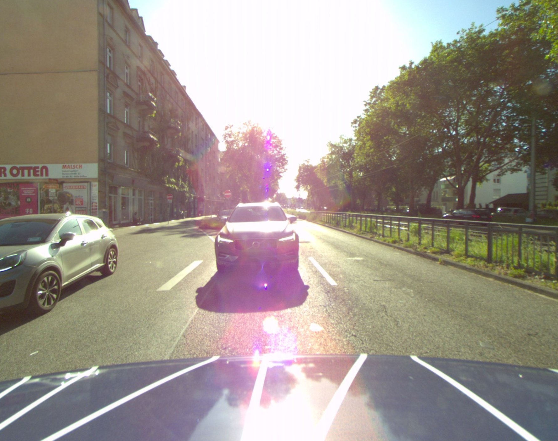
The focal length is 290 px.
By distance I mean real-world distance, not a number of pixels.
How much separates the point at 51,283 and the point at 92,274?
1452mm

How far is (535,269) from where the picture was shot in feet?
17.8

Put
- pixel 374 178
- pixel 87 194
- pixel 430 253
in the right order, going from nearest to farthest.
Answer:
pixel 430 253 < pixel 87 194 < pixel 374 178

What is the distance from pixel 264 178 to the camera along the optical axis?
60472mm

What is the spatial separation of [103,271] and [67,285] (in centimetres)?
150

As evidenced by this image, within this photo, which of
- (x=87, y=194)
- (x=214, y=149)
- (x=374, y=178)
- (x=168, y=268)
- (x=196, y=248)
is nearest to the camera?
(x=168, y=268)

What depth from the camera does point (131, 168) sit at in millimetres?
23914

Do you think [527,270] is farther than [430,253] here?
No

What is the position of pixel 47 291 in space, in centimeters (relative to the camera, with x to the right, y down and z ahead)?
(-365, 110, 439)

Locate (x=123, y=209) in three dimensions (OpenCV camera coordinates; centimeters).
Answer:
(-1317, -91, 2360)

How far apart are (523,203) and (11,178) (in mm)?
64809

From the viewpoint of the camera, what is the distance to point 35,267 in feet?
13.8

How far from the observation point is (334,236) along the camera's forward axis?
49.5ft

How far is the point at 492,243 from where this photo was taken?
249 inches

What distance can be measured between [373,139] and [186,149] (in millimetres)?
25229

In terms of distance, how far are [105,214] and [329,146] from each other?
2267 inches

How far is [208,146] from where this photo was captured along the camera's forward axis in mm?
55705

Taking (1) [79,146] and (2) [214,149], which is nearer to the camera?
(1) [79,146]

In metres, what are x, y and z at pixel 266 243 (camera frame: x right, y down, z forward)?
(-0.28, 0.48, 6.12)

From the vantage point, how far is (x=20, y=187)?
19313 mm

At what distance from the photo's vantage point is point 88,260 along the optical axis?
5.81 m

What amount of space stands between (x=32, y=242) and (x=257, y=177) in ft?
166
